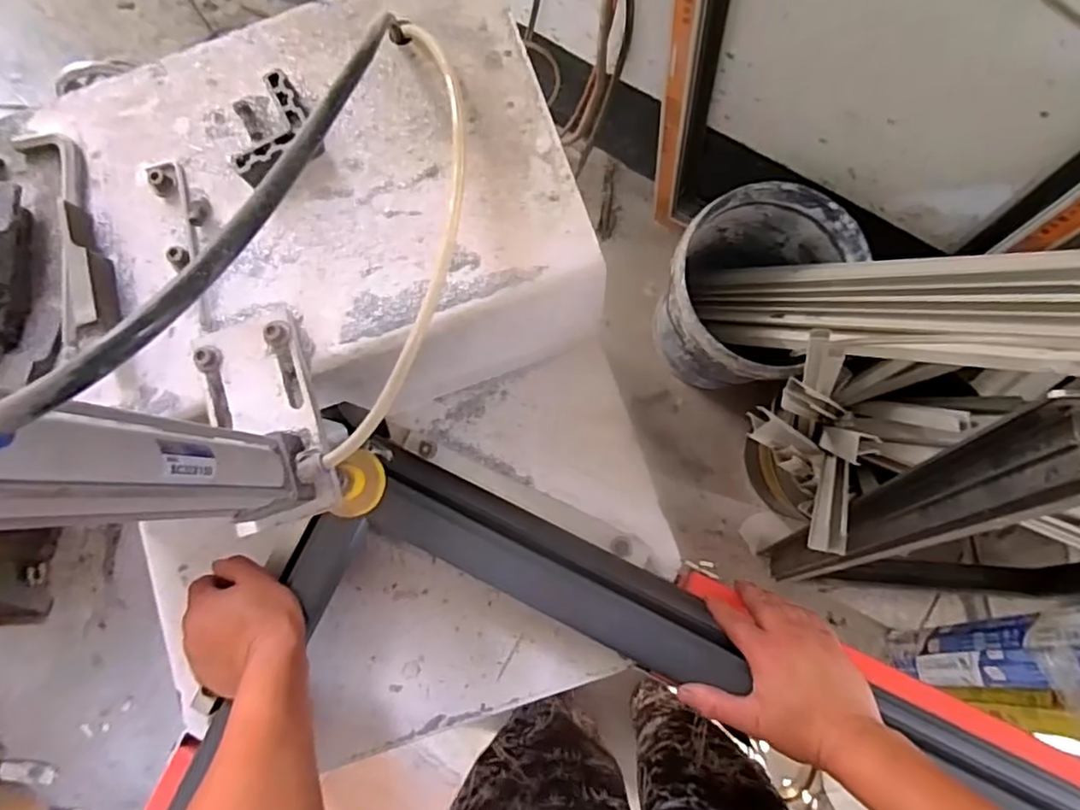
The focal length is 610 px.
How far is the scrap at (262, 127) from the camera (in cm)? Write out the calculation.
Edges: (292, 82), (230, 163)
Physical size ≈ 7.1 cm
Apparent size = sqrt((292 - 230)^2 + (163 - 82)^2) = 102 px
Distance = focal length * physical size / apparent size = 610 * 7.1 / 102 = 42.5 cm
